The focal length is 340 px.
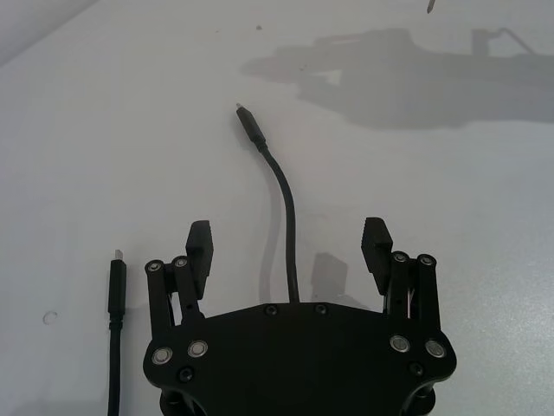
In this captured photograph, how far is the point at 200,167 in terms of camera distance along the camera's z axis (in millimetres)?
208

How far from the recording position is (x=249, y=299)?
6.39 inches

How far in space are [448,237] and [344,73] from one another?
0.143m

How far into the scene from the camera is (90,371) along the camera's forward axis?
14.7 centimetres

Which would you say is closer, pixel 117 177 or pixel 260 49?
pixel 117 177

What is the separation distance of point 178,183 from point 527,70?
26.0 cm

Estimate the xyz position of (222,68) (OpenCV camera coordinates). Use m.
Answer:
(-0.043, -0.102, 0.259)

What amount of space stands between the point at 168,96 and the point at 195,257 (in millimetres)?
146

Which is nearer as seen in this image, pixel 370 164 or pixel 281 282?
pixel 281 282

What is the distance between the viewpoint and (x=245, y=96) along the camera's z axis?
0.242 metres

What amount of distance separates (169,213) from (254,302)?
2.77 inches

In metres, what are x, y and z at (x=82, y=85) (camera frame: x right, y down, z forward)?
(-0.147, -0.088, 0.253)

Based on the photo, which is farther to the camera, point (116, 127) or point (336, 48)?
point (336, 48)

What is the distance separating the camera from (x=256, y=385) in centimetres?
8.6

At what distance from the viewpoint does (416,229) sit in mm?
182

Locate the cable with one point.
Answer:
(285, 196)

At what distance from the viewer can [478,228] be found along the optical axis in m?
0.182

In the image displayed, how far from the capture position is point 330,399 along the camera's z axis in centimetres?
8.3
